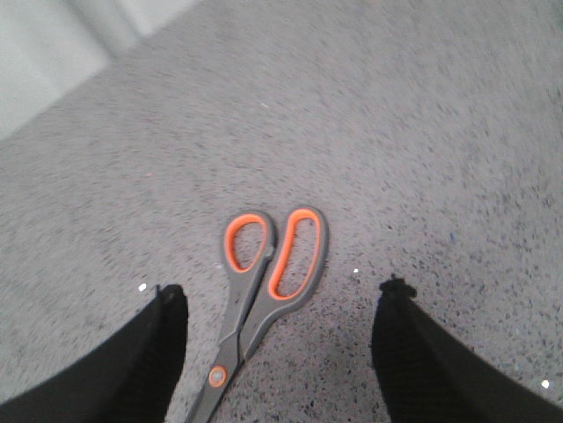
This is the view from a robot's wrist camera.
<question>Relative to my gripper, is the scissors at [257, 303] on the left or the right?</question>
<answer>Left, as far as I can tell.</answer>
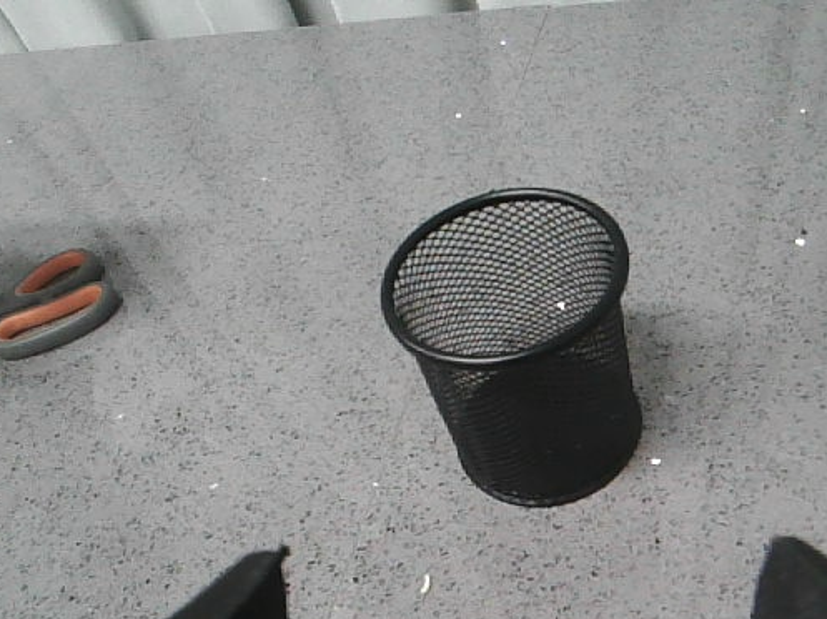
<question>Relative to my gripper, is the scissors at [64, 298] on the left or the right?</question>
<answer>Left, as far as I can tell.</answer>
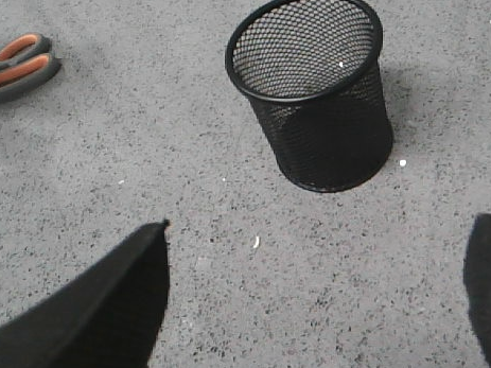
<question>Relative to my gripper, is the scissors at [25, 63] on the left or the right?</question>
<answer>Left, as far as I can tell.</answer>
